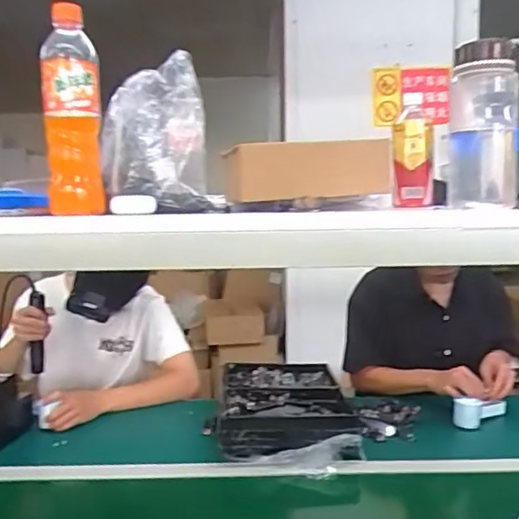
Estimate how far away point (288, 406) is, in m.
1.221
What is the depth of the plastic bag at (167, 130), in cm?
68.1
